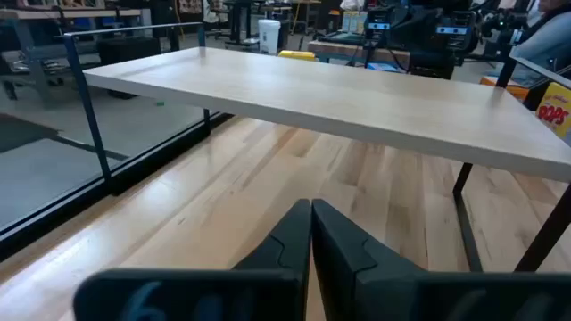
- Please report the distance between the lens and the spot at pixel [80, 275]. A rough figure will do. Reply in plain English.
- Along the camera's viewing axis, the spot at pixel [80, 275] is 0.25 m out.
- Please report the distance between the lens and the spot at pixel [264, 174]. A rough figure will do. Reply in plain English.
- Along the camera's viewing axis, the spot at pixel [264, 174] is 0.41 m out.
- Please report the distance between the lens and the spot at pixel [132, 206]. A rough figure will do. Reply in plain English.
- Along the camera's viewing axis, the spot at pixel [132, 206] is 0.33 m out.
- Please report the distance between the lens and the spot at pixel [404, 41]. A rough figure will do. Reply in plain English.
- Along the camera's viewing axis, the spot at pixel [404, 41] is 0.48 m out.
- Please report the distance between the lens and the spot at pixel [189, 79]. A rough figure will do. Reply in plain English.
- Along the camera's viewing axis, the spot at pixel [189, 79] is 0.27 m out.
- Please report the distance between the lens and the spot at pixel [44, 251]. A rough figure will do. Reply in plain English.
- Along the camera's viewing axis, the spot at pixel [44, 251] is 0.27 m out.
